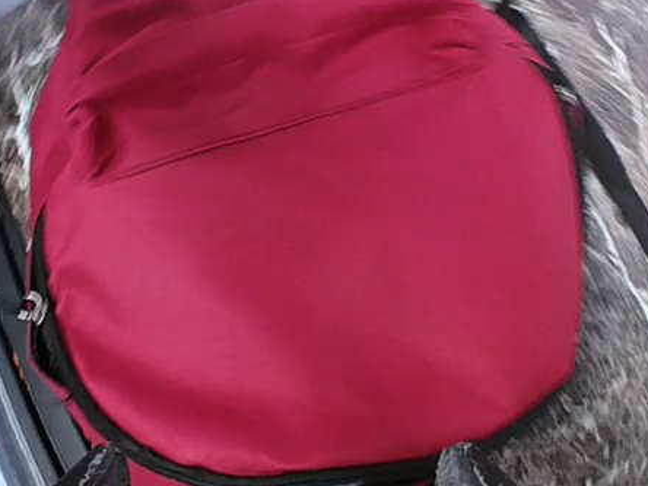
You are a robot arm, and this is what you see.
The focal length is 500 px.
In the actual world, pixel x=48, y=336 is how far from pixel x=369, y=310?
[A] 28.6 centimeters [B] 14.9 centimeters

[B] 14.9 centimeters

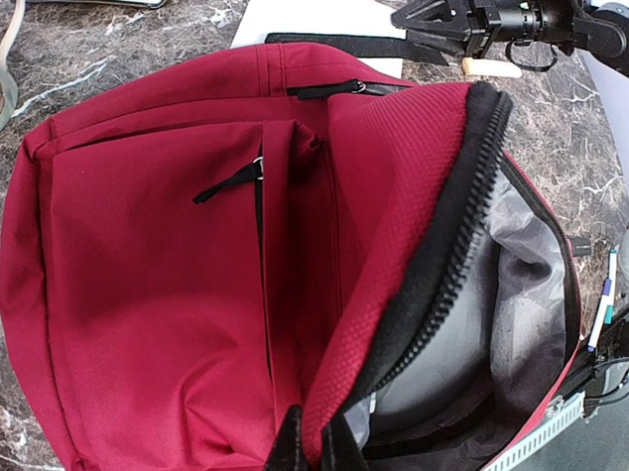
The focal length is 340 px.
In the actual world, pixel x=520, y=368 is how far from pixel x=405, y=216?
[A] 20.1 centimeters [B] 37.7 centimeters [C] 70.6 centimeters [D] 10.7 centimeters

[A] 20.1 centimeters

